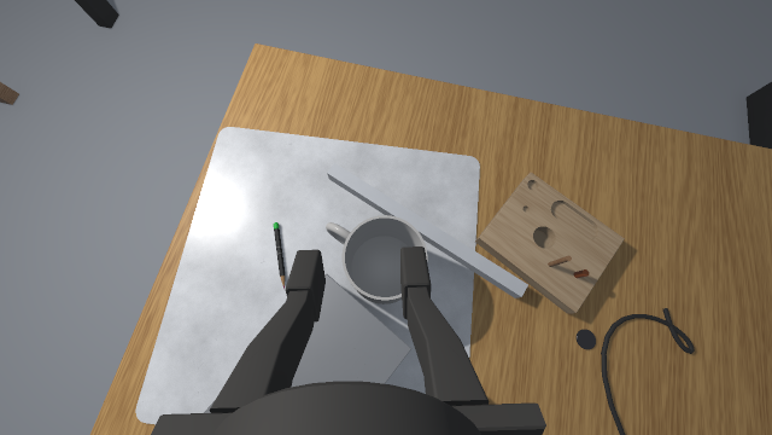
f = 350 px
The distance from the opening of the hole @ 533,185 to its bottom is 0.3in.
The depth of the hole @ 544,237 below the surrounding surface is 0.8in.
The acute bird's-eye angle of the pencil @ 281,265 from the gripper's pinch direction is 80°.
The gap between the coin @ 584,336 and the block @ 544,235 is 1.0in.
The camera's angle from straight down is 17°.
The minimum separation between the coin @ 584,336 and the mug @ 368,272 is 8.3in.
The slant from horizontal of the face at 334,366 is 0°.
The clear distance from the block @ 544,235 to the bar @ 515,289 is 0.4in.
